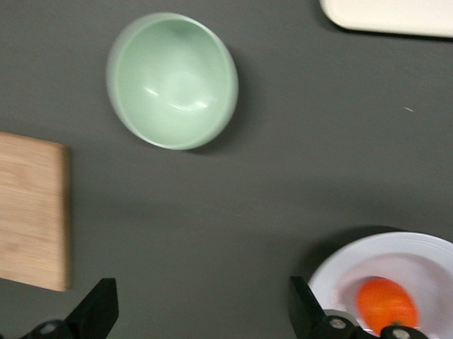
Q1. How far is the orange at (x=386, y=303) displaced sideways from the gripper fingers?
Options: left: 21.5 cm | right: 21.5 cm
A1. right: 21.5 cm

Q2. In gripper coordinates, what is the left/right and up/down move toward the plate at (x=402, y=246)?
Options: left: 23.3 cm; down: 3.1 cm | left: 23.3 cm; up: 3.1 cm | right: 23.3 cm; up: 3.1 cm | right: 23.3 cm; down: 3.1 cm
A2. right: 23.3 cm; down: 3.1 cm

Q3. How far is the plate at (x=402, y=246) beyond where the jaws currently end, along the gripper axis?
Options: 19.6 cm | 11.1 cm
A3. 19.6 cm

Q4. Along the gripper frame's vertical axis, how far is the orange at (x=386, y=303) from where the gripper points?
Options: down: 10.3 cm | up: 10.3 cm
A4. down: 10.3 cm

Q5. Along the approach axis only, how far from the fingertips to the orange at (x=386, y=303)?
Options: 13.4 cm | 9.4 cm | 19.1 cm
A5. 19.1 cm

